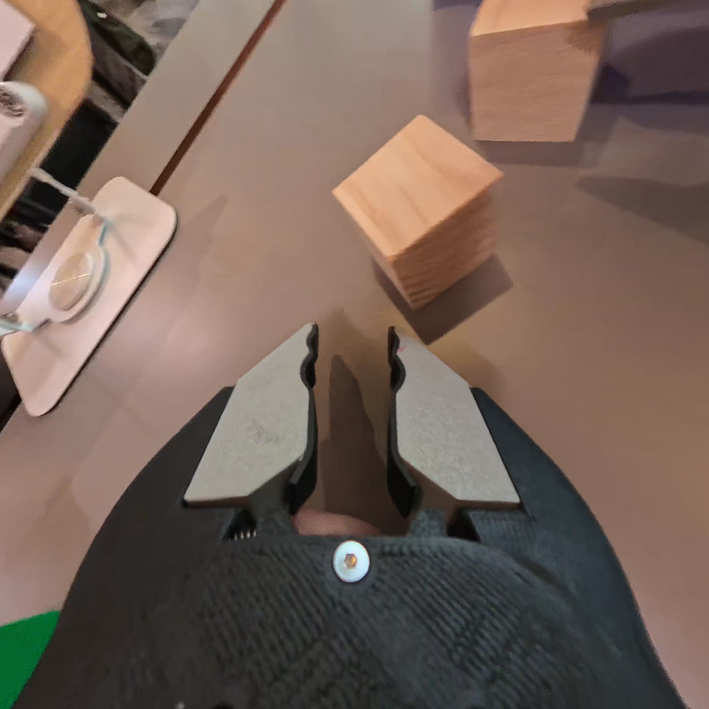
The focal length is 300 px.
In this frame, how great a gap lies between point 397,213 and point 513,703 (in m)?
0.129

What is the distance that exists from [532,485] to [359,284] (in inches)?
5.40

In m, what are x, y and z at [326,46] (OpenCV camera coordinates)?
(-0.024, -0.260, 0.251)

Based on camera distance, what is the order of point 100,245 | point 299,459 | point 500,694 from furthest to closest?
point 100,245
point 299,459
point 500,694

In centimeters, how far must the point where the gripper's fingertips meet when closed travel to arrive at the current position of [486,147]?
12.8

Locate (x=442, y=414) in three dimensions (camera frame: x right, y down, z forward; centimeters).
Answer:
(2.5, 1.7, 8.4)

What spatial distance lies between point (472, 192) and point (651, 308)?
0.088 m

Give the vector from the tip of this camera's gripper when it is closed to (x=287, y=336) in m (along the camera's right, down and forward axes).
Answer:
(-0.042, 0.003, 0.035)

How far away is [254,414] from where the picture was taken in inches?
3.28

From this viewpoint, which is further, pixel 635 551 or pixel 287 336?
pixel 287 336

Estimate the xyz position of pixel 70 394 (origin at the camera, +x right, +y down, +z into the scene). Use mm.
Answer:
(-249, 35, 261)

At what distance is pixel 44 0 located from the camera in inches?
6.08

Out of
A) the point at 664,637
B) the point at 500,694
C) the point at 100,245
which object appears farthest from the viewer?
the point at 100,245

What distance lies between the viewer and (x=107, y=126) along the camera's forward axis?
3.866ft

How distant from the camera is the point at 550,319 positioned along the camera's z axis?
0.134m

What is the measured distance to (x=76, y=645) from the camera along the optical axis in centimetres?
4.4

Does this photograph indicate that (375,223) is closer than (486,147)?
Yes

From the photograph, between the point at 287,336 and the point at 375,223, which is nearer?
the point at 375,223

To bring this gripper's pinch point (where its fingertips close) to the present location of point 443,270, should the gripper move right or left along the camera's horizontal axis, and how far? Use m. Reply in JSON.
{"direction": "right", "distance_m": 0.042}

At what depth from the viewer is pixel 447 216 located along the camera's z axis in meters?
0.111

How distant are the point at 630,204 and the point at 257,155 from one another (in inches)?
10.01

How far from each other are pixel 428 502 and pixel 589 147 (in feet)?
0.610

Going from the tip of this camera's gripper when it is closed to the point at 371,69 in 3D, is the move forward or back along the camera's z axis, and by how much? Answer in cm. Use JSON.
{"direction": "forward", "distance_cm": 7.0}

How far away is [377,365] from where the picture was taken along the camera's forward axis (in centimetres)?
15.9

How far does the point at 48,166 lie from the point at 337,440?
1.659m

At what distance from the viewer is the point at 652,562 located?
10.2cm

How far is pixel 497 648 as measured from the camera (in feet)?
0.135
